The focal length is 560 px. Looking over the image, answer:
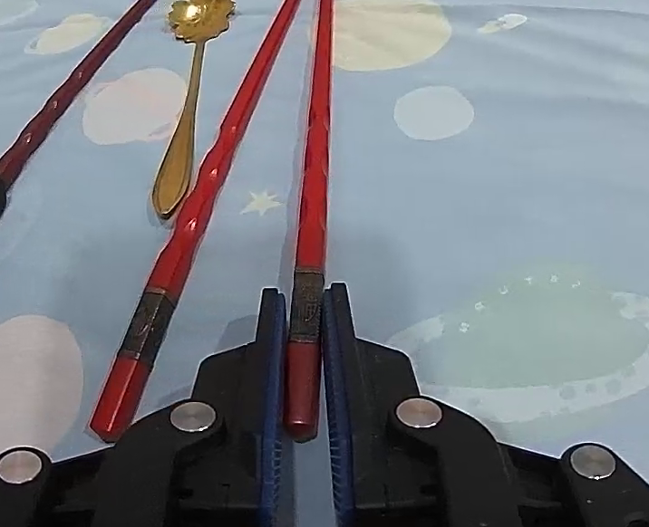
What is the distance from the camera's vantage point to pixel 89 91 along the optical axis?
0.198 metres

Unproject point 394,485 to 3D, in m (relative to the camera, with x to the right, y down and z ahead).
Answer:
(0.009, 0.030, 0.071)

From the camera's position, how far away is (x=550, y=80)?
0.165 metres

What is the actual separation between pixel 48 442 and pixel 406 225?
0.350 feet

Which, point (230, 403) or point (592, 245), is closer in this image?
point (230, 403)

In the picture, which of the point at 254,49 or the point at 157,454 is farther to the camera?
the point at 254,49

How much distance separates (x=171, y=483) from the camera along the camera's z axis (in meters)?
0.067

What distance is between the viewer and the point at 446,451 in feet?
0.236

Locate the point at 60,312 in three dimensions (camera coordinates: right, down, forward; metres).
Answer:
(-0.072, 0.016, 0.143)

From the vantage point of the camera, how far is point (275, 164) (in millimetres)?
162

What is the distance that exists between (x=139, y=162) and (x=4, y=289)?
2.34 inches

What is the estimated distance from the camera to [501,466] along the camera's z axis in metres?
0.069

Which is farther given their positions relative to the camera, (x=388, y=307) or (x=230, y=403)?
(x=388, y=307)

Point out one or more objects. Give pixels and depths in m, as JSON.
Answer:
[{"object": "red chopstick", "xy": [315, 122], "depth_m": 0.166}]

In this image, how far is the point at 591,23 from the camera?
17.8cm

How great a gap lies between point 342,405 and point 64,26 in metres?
0.236

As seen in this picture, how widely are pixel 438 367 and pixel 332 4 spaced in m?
0.149

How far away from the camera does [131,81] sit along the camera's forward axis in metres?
0.198
